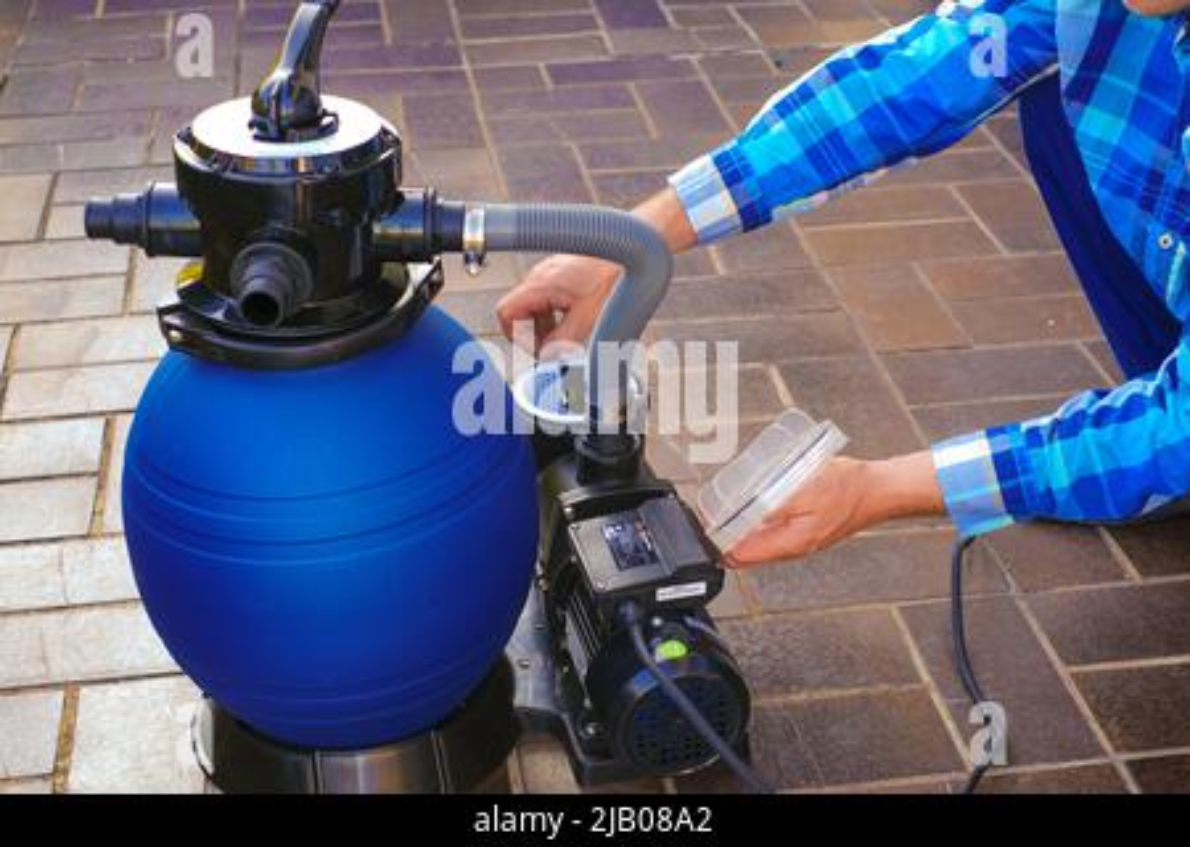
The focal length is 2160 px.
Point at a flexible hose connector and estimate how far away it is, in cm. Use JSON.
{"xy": [596, 244], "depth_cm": 157.5}
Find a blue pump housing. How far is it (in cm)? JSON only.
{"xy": [331, 535], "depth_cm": 156.6}
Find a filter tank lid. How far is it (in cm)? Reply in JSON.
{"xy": [286, 157], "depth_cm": 150.2}
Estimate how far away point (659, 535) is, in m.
1.73
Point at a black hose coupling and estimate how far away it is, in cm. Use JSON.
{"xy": [146, 221], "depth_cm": 156.6}
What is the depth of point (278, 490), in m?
1.56
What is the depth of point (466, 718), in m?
1.82
